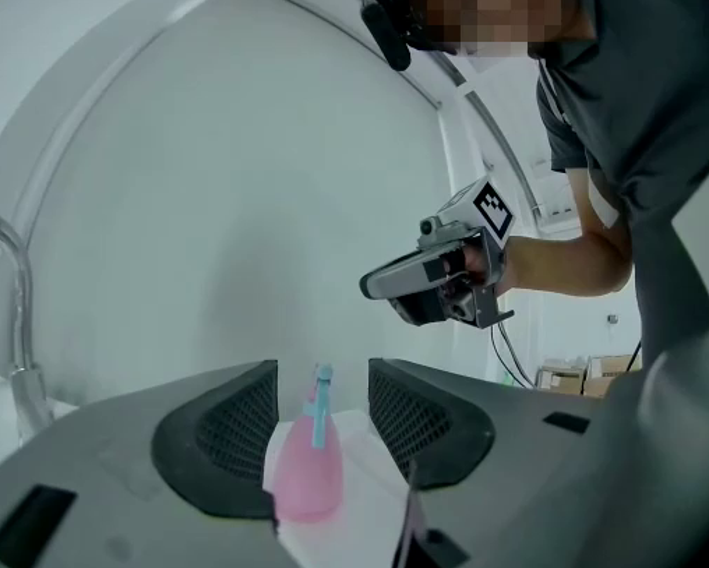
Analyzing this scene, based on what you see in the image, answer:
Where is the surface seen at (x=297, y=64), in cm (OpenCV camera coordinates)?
(-18.5, -83.1, 53.4)

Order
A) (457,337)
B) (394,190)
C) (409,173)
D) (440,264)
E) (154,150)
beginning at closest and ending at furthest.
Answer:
(440,264)
(154,150)
(394,190)
(409,173)
(457,337)

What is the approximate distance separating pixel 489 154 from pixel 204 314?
2.497m

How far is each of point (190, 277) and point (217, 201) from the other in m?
0.186

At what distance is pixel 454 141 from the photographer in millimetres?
1152

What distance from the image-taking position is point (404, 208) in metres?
0.832

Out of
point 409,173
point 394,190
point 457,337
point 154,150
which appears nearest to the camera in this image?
point 154,150

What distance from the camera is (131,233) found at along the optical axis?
28.4 cm

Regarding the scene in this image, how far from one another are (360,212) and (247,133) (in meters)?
0.425

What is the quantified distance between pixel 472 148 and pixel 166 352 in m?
1.678

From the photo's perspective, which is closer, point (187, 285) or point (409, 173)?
point (187, 285)

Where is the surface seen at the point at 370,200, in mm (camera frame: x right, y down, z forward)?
(62, -294, 710)

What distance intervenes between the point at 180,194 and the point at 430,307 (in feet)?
1.752

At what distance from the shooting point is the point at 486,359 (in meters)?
0.966

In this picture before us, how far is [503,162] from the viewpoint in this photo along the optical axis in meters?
1.809

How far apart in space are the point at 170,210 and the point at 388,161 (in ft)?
2.630

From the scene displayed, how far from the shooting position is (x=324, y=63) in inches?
24.24

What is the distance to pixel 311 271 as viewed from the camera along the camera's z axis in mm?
558

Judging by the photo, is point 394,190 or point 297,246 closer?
point 297,246

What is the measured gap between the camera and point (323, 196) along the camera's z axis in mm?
587

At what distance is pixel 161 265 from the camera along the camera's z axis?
329mm

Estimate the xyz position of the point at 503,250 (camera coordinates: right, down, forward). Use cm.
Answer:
(16.1, -3.2, 20.8)

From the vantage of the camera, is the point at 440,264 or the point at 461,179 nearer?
the point at 440,264
